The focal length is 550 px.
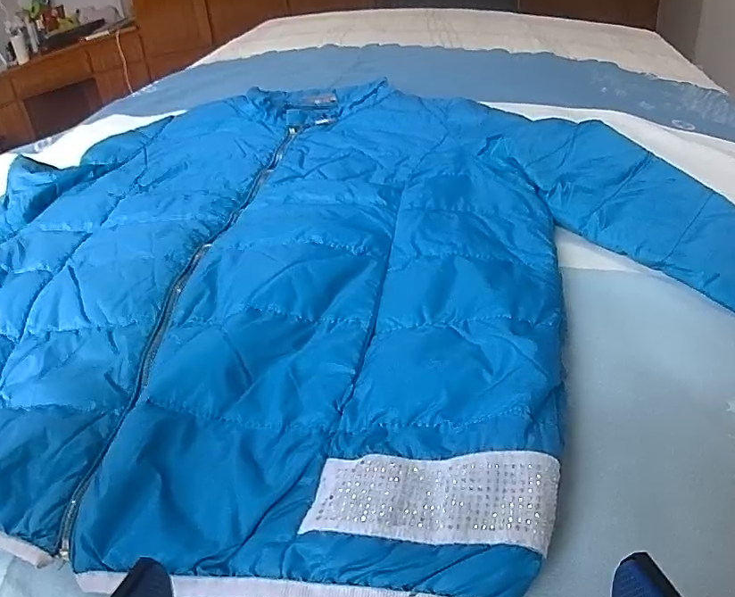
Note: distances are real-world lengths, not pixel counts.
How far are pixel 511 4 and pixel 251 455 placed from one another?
2036 mm

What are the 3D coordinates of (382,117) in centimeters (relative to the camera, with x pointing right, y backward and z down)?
(1.4, -54.9, -18.8)

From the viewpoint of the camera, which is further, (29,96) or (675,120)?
(29,96)

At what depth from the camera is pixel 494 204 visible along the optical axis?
1.277 ft

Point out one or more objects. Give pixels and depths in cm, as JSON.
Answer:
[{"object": "pale blue blanket", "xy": [704, 472], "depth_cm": 21.9}]

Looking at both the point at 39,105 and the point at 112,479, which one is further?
the point at 39,105

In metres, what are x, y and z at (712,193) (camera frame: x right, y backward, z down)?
(0.286, -0.395, -0.102)

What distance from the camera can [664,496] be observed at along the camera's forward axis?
21.3 cm

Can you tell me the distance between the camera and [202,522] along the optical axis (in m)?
0.212

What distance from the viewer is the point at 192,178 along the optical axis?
1.598 feet

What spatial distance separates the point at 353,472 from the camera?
22.3 cm

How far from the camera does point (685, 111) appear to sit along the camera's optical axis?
61.8 cm

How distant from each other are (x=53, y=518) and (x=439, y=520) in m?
0.182

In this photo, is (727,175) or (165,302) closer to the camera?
(165,302)

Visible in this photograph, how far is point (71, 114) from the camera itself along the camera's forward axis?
2.428 m

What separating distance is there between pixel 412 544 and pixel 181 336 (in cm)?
17.5

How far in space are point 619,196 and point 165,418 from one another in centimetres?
34.8

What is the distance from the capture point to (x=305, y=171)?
469mm
